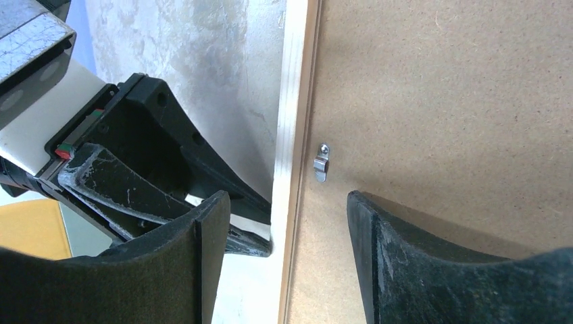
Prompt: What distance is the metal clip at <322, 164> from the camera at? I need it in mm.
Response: 162

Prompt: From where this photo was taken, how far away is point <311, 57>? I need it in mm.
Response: 152

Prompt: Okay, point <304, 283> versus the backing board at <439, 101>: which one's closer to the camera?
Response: backing board at <439, 101>

